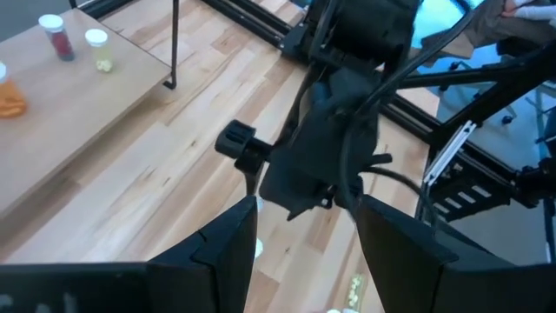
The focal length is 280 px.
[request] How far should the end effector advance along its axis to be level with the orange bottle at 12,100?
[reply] about 26.0 cm
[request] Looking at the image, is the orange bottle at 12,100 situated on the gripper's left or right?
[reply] left
